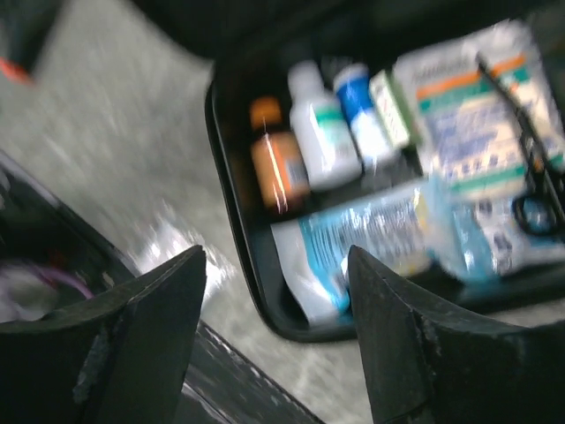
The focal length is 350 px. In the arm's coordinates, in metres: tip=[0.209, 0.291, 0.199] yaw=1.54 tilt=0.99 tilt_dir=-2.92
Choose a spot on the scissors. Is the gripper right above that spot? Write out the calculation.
Scissors: pixel (544, 180)
Spot straight below the gripper: (357, 243)
Gap right in the image ≈ 0.138 m
Gap up in the image ≈ 0.046 m
Image right, in the arm's axes = (cos(yaw), sin(yaw)) = (cos(1.54), sin(1.54)) = (0.031, 1.000)
Image up, in the arm's axes = (-sin(yaw), cos(yaw)) = (-1.000, 0.031)
Move = gap right × image right + gap up × image up = 0.138 × (0.031, 1.000) + 0.046 × (-1.000, 0.031) = (-0.042, 0.139) m
New position = tip + move = (0.209, 0.291) + (-0.042, 0.139) = (0.167, 0.430) m
Length of the move = √((-0.042)² + 0.139²) = 0.145 m
Lined up (within 0.02 m)? 0.145 ≥ 0.02, so no
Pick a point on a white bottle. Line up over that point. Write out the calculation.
White bottle: pixel (332, 162)
Spot straight below the gripper: (357, 243)
Gap right in the image ≈ -0.001 m
Gap up in the image ≈ 0.058 m
Image right, in the arm's axes = (cos(yaw), sin(yaw)) = (cos(1.54), sin(1.54)) = (0.031, 1.000)
Image up, in the arm's axes = (-sin(yaw), cos(yaw)) = (-1.000, 0.031)
Move = gap right × image right + gap up × image up = -0.001 × (0.031, 1.000) + 0.058 × (-1.000, 0.031) = (-0.058, 0.001) m
New position = tip + move = (0.209, 0.291) + (-0.058, 0.001) = (0.151, 0.292) m
Length of the move = √((-0.058)² + 0.001²) = 0.058 m
Lined up before the move (within 0.02 m)? 0.058 ≥ 0.02, so no
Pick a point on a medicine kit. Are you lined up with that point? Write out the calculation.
Medicine kit: pixel (418, 112)
Spot straight below the gripper: (357, 243)
Gap right in the image ≈ 0.056 m
Gap up in the image ≈ 0.102 m
Image right, in the arm's axes = (cos(yaw), sin(yaw)) = (cos(1.54), sin(1.54)) = (0.031, 1.000)
Image up, in the arm's axes = (-sin(yaw), cos(yaw)) = (-1.000, 0.031)
Move = gap right × image right + gap up × image up = 0.056 × (0.031, 1.000) + 0.102 × (-1.000, 0.031) = (-0.100, 0.059) m
New position = tip + move = (0.209, 0.291) + (-0.100, 0.059) = (0.109, 0.350) m
Length of the move = √((-0.100)² + 0.059²) = 0.116 m
Lined up (within 0.02 m)? 0.116 ≥ 0.02, so no
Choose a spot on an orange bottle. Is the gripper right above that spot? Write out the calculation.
Orange bottle: pixel (275, 152)
Spot straight below the gripper: (357, 243)
Gap right in the image ≈ -0.046 m
Gap up in the image ≈ 0.071 m
Image right, in the arm's axes = (cos(yaw), sin(yaw)) = (cos(1.54), sin(1.54)) = (0.031, 1.000)
Image up, in the arm's axes = (-sin(yaw), cos(yaw)) = (-1.000, 0.031)
Move = gap right × image right + gap up × image up = -0.046 × (0.031, 1.000) + 0.071 × (-1.000, 0.031) = (-0.072, -0.044) m
New position = tip + move = (0.209, 0.291) + (-0.072, -0.044) = (0.137, 0.247) m
Length of the move = √((-0.072)² + (-0.044)²) = 0.084 m
Lined up (within 0.02 m)? 0.084 ≥ 0.02, so no
